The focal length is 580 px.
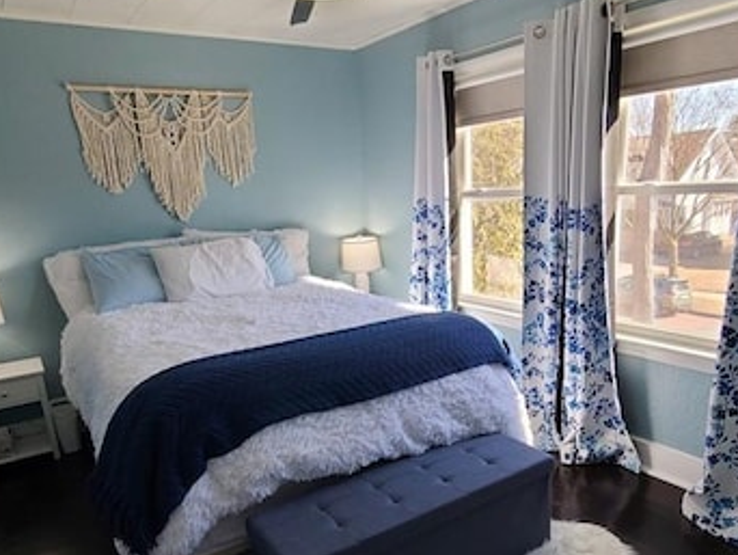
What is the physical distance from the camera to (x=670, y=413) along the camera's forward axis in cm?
262

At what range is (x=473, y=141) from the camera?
12.3 feet

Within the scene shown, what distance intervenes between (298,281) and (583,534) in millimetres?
2362

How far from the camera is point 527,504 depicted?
1.99 metres

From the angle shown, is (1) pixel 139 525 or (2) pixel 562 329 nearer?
(1) pixel 139 525

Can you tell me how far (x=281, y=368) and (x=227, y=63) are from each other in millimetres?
2687

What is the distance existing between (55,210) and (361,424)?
2515 mm

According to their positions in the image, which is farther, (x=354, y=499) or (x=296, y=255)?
(x=296, y=255)

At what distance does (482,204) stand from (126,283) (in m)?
2.19

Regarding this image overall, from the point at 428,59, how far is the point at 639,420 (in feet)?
7.67

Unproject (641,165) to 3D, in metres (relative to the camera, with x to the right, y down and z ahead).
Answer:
(1.27, -0.50, 2.80)

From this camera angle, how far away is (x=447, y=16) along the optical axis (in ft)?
11.9

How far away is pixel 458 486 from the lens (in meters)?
1.85

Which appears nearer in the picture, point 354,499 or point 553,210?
point 354,499

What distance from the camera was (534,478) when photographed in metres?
1.98

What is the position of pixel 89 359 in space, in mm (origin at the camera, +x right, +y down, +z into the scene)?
(-1271, 386, 2622)

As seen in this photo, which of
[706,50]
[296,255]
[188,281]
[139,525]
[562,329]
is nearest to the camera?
[139,525]

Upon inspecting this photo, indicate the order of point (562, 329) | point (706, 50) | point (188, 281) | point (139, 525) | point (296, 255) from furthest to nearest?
1. point (296, 255)
2. point (188, 281)
3. point (562, 329)
4. point (706, 50)
5. point (139, 525)

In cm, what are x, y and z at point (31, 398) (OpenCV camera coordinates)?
(-181, 66, 306)

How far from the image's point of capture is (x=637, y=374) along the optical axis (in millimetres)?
2736

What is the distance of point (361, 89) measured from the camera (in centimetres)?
446

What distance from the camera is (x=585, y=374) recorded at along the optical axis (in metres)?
2.79

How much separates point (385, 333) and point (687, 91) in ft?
5.60
